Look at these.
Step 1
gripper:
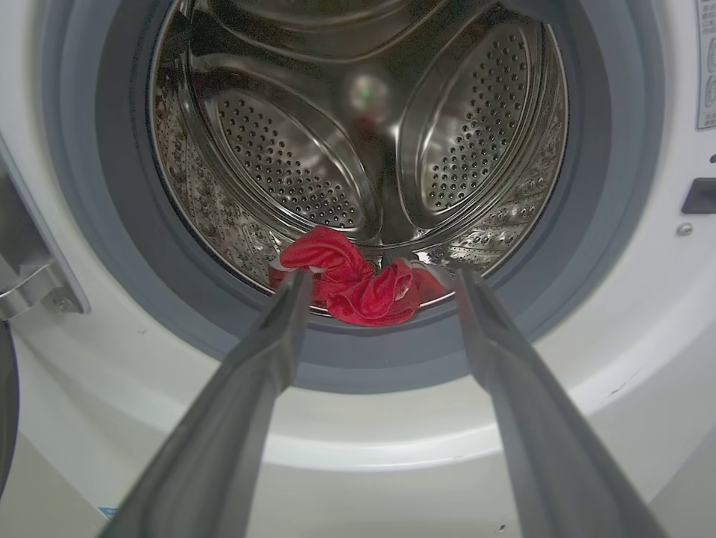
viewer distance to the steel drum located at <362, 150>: 580mm
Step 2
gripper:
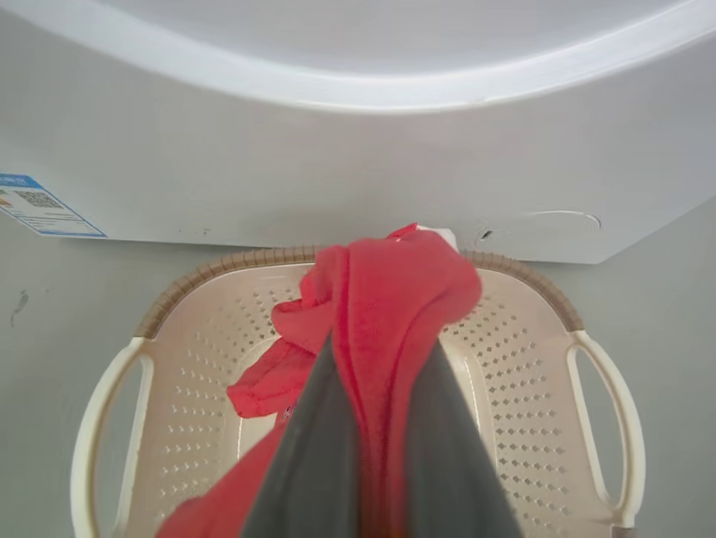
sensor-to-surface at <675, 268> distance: 442mm
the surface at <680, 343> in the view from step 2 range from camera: 403mm
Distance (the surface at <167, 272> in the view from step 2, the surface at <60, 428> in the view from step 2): 176mm
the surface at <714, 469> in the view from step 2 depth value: 350mm
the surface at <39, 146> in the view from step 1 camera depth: 207mm
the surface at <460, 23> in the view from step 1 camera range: 472mm
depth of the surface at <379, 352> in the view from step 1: 311mm
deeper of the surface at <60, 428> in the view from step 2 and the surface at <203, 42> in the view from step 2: the surface at <60, 428> in the view from step 2
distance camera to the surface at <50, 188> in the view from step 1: 220mm
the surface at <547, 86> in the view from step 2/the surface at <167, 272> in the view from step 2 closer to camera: the surface at <547, 86> in the view from step 2
